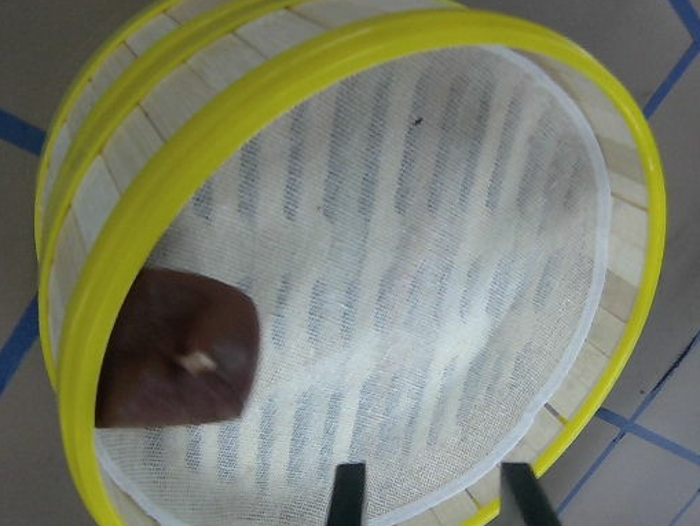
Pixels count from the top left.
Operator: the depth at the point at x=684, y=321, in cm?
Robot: Somewhere near 51.7 centimetres.
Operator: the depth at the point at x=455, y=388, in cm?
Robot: Somewhere near 28.8 centimetres.
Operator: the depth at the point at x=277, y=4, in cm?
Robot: Somewhere near 18.7 centimetres.
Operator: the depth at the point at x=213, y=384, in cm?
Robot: Somewhere near 18.1 centimetres.
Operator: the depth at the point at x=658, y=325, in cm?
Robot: Somewhere near 50.2 centimetres.
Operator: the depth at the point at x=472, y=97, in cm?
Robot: Somewhere near 21.7 centimetres.
